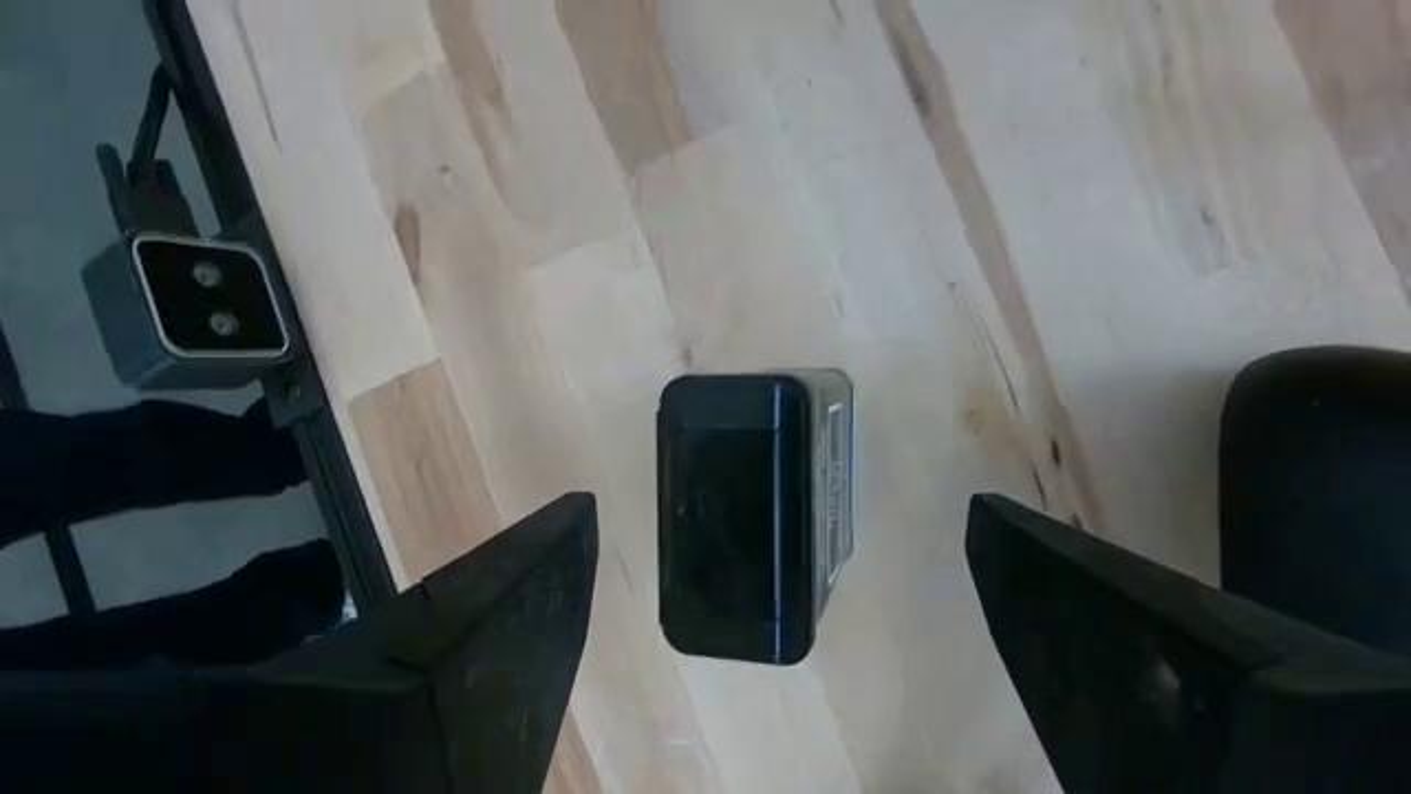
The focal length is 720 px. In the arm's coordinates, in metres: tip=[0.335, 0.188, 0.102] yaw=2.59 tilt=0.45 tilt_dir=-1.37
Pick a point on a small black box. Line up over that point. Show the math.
Small black box: pixel (750, 514)
Where the gripper would land: (831, 484)
Gap right in the image ~ -0.013 m
Gap up in the image ~ -0.004 m
Image right, in the arm's axes = (cos(yaw), sin(yaw)) = (cos(2.59), sin(2.59)) = (-0.852, 0.524)
Image up, in the arm's axes = (-sin(yaw), cos(yaw)) = (-0.524, -0.852)
Move = gap right * image right + gap up * image up = -0.013 * (-0.852, 0.524) + (-0.004) * (-0.524, -0.852) = (0.013, -0.003) m
Goal = tip + move = (0.335, 0.188) + (0.013, -0.003) = (0.348, 0.185) m
Length of the move = sqrt(0.013**2 + (-0.003)**2) = 0.013 m
Lined up before the move (within 0.02 m)? 0.013 < 0.02, so yes
